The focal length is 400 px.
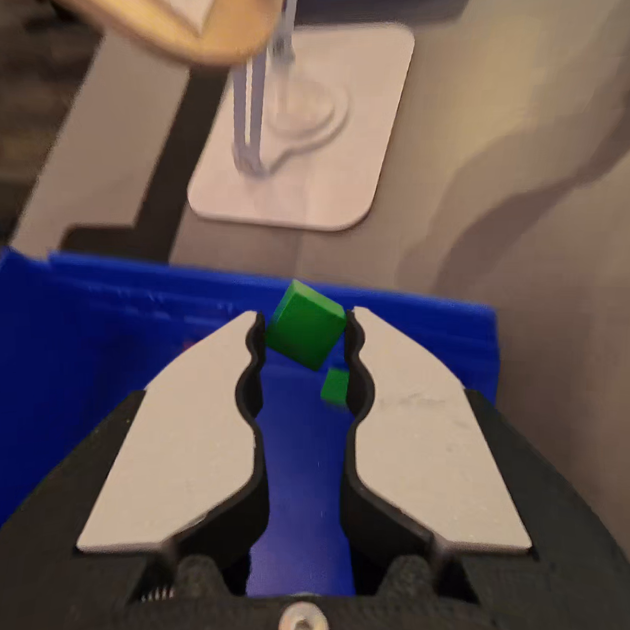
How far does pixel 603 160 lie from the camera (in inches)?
12.24

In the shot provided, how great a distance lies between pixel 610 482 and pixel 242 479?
245 mm

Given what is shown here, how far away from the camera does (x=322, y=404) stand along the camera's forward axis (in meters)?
0.271

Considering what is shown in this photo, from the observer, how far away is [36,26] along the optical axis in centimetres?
225.6

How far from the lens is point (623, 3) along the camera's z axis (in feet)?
1.216

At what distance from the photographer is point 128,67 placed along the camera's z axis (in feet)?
1.576

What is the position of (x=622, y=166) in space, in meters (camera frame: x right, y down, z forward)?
(0.219, -0.102, 0.305)

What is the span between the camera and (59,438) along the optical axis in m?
0.285

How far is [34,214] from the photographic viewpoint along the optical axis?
16.23 inches

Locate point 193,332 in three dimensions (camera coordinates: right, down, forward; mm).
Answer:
(-85, 16, 278)

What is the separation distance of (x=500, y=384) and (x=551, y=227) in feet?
0.402

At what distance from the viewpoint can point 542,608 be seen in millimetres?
52

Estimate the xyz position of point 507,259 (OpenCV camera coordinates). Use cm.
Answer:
(13.5, -3.5, 29.3)

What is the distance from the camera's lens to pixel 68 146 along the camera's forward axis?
1.459 feet

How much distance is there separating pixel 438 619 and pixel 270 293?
0.171 metres
